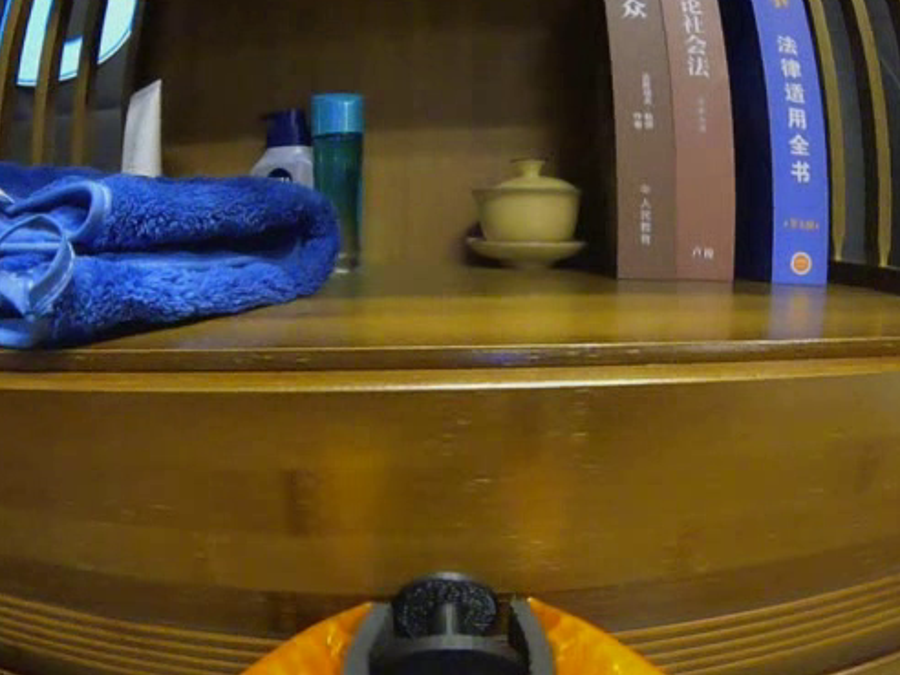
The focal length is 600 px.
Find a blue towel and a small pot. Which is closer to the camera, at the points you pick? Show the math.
Blue towel: pixel (64, 253), depth ≈ 12.7 cm
Small pot: pixel (527, 207), depth ≈ 37.5 cm
Comparison: 12.7 < 37.5
Answer: blue towel
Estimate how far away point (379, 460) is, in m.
0.14
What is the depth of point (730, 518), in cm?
14.6
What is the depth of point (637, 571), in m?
0.15
